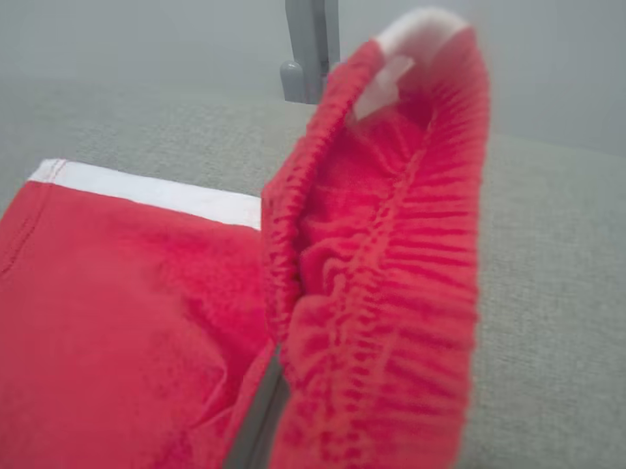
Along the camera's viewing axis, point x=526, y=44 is 35 centimetres out.
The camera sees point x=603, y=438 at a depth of 12 centimetres.
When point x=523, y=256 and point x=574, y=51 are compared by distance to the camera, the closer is point x=523, y=256.
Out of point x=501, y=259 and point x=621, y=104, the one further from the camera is point x=621, y=104.
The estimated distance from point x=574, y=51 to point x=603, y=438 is 40 centimetres.
